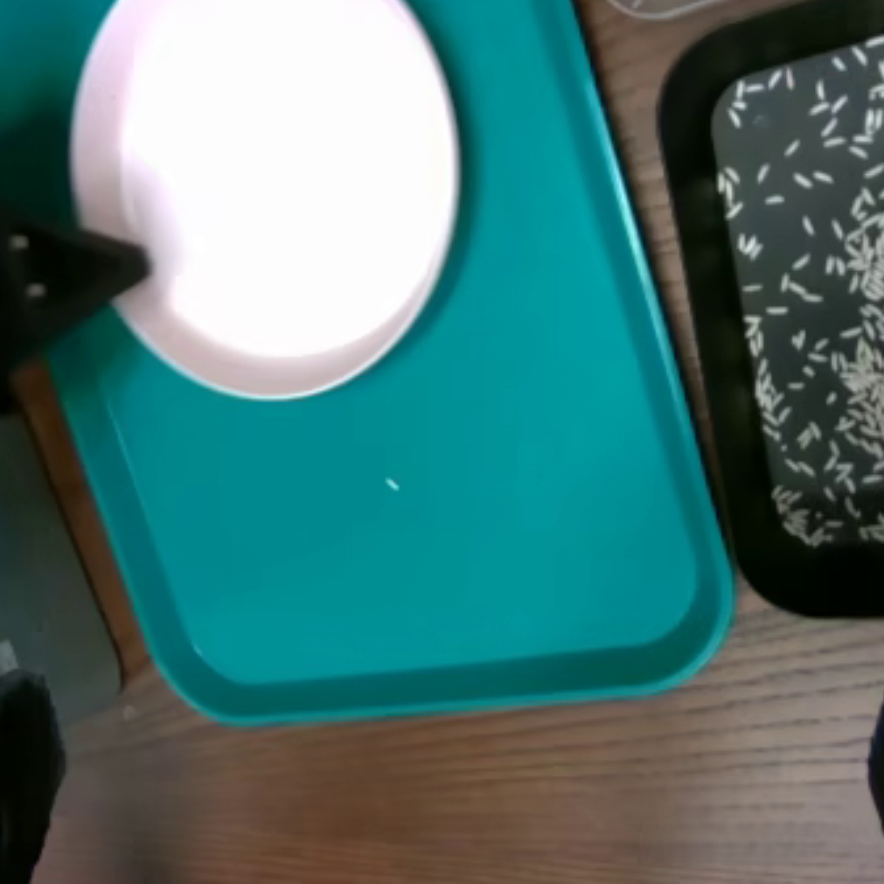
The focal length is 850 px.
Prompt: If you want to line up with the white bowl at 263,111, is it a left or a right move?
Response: left

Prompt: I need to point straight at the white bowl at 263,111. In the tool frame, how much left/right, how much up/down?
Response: left: 85 millimetres and up: 37 millimetres

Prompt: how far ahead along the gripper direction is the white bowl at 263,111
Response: 303 millimetres

